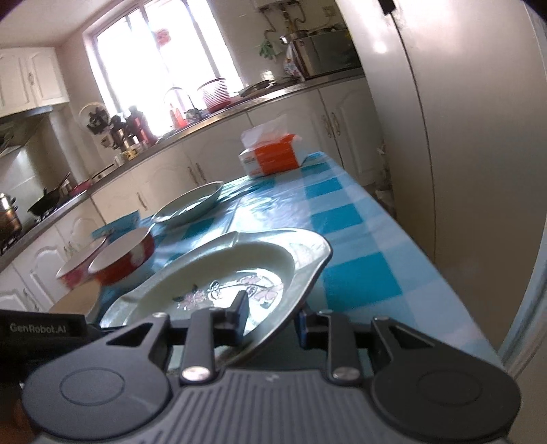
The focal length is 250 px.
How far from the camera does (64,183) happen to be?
4.267ft

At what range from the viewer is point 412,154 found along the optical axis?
69.2 cm

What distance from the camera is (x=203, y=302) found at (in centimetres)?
17.6

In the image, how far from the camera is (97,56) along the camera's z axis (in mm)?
1273

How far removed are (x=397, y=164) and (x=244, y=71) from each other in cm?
121.2

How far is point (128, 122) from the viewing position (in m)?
1.39

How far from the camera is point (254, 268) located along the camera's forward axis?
178 millimetres

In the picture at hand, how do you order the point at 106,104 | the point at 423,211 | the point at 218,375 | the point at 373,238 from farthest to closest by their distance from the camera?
1. the point at 106,104
2. the point at 423,211
3. the point at 373,238
4. the point at 218,375

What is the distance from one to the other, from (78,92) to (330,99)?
1.86 metres

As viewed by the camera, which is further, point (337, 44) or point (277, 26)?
point (277, 26)

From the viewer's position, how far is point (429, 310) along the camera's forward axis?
0.13 meters

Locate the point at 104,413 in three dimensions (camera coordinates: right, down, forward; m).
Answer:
(-0.036, 0.036, 0.035)

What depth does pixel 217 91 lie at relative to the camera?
144.9cm

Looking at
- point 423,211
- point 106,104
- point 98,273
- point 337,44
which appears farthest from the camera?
point 106,104

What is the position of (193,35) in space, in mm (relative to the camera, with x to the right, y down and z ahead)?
(-592, -1489, 1354)

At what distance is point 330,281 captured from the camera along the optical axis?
0.19 meters

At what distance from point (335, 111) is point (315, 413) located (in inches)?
52.45

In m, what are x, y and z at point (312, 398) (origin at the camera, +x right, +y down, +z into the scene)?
(0.008, 0.035, 0.048)

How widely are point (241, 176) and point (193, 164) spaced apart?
0.27 metres

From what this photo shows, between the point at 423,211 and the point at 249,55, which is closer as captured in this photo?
the point at 423,211

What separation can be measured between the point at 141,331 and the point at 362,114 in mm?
1366

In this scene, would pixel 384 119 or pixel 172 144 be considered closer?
pixel 384 119
